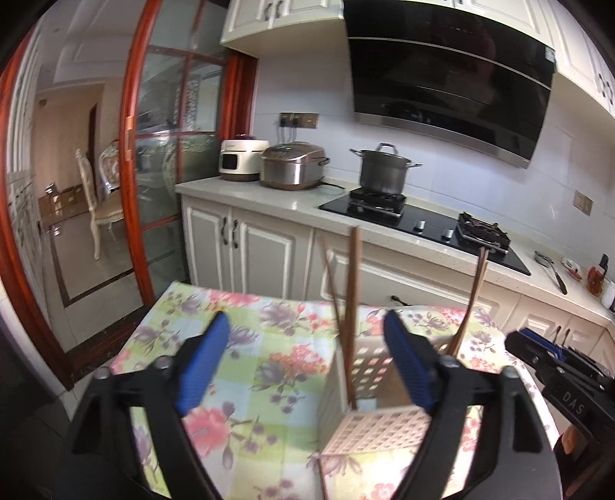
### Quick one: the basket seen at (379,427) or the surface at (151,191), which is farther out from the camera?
The surface at (151,191) is further away.

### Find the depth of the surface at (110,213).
The depth is 165.5cm.

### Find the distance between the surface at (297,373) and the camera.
I'd say 33.2cm.

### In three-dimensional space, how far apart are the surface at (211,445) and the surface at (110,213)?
About 234.7cm.

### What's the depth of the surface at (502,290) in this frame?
Around 54.2cm.

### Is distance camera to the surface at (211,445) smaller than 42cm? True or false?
True.

